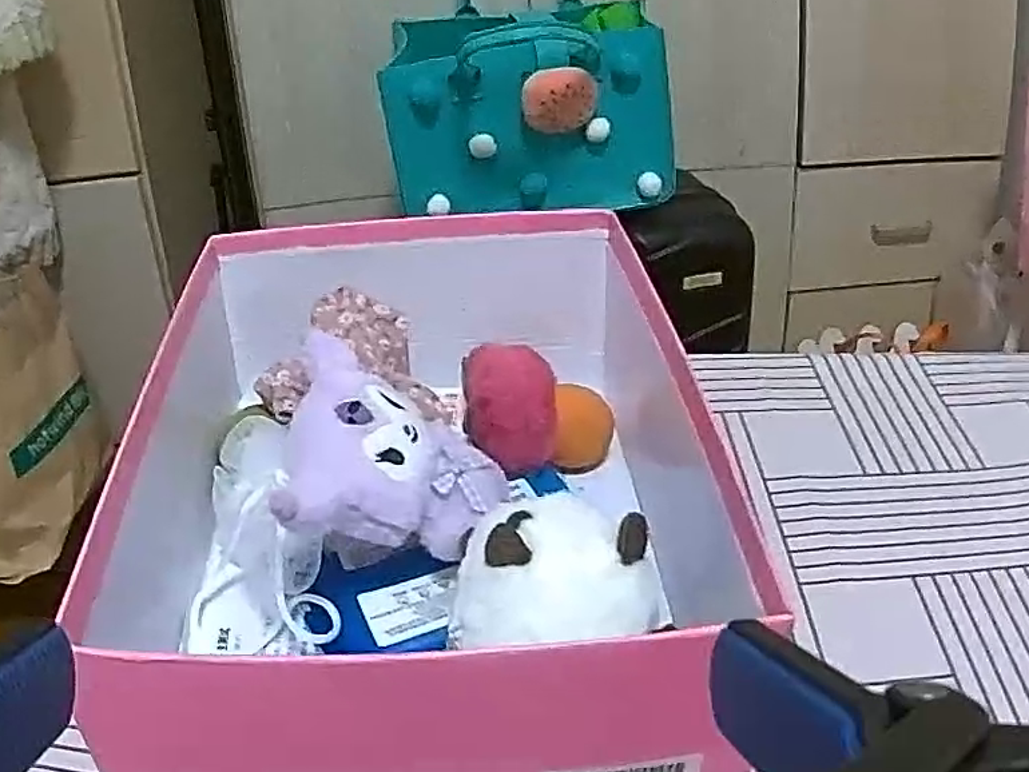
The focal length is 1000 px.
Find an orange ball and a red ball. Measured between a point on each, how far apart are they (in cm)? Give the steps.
Orange ball: at (581, 428), depth ≈ 45.7 cm
Red ball: at (508, 401), depth ≈ 42.8 cm
Offset in the image plane ≈ 4.0 cm
Depth offset = 45.7 − 42.8 = 2.9 cm
Total distance = √(offset in the image plane² + depth offset²) = √(4.0² + 2.9²) = 4.9 cm
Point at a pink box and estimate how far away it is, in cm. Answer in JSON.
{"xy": [438, 748], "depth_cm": 25.9}
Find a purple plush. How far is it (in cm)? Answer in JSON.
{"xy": [372, 454], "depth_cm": 36.0}
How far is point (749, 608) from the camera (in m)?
0.27
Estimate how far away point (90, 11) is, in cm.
116.0
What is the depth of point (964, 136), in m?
1.16
